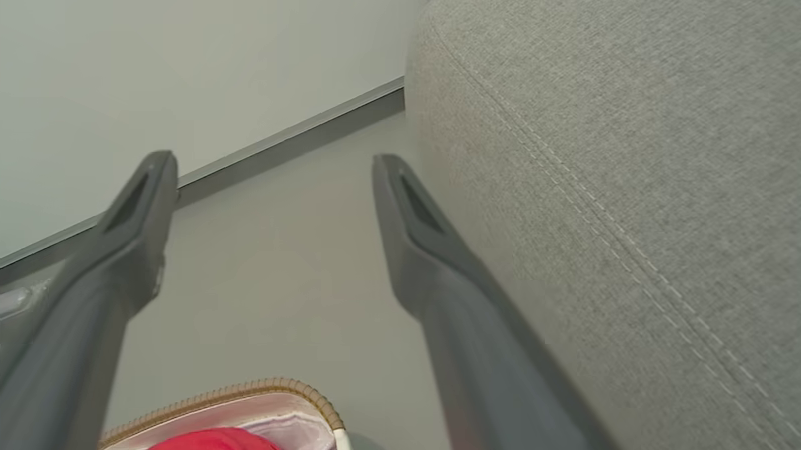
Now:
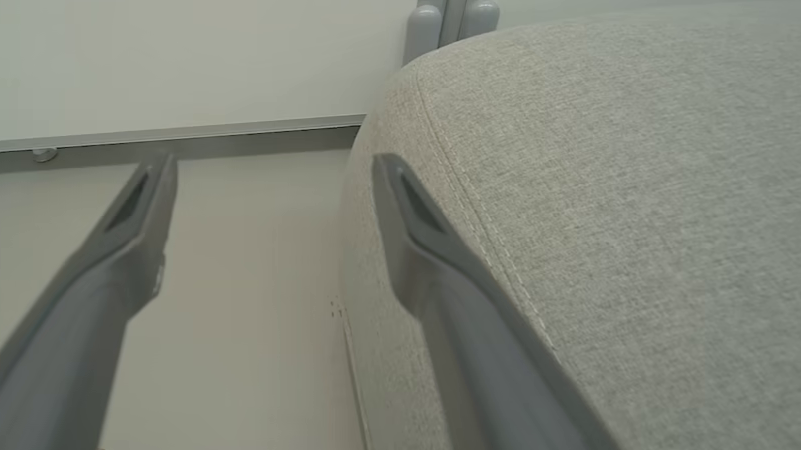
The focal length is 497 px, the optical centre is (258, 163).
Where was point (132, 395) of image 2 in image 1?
[303, 358]
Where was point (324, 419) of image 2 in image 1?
hidden
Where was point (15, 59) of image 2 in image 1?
[123, 128]
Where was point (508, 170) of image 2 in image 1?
[506, 60]
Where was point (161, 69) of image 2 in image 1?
[235, 93]
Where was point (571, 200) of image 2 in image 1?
[553, 63]
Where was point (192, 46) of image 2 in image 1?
[253, 65]
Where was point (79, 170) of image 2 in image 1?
[199, 201]
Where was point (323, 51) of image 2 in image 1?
[362, 26]
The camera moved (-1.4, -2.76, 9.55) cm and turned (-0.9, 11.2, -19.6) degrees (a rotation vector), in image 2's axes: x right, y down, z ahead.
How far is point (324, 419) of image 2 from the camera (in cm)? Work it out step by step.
In image 1: hidden, so can't triangulate
Estimated depth ≈ 49.9 cm
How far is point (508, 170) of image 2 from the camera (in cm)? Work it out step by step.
In image 1: (506, 60)
Lens distortion: small
Corrected for the turn = (506, 60) rotated by (0.9, -11.2, 19.6) degrees = (415, 127)
Disparity in x = 415 − 508 = -93 px
Pixels from centre = 415 − 258 = 157 px
Depth = (focal length × move right − pixels from centre × move ahead) ÷ disparity = (497 × (-1.4) − 157 × 9.55) ÷ (-93) = (-695.8 − 1499.35) ÷ (-93) = -2195.15 ÷ (-93) = 23.6 cm
